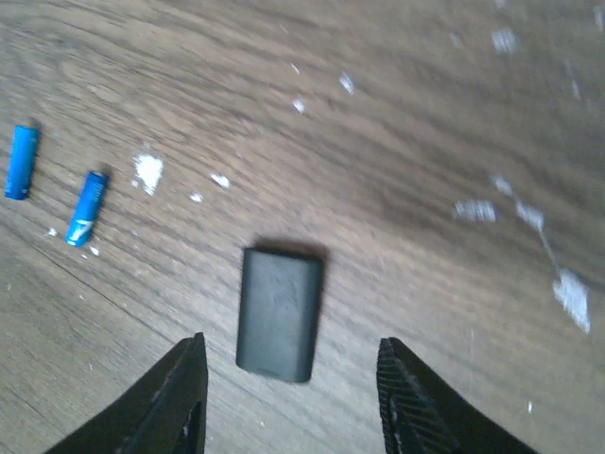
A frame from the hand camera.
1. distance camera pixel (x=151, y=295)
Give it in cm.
20.2
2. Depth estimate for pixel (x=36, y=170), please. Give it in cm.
21.8
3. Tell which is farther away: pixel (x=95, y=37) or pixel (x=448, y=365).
pixel (x=95, y=37)
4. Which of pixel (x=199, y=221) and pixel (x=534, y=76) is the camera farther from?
pixel (x=199, y=221)
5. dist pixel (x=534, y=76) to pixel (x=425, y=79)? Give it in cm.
4.0
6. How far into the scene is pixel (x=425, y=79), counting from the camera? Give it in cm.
15.3
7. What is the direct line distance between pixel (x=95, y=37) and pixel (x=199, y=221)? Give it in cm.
11.7
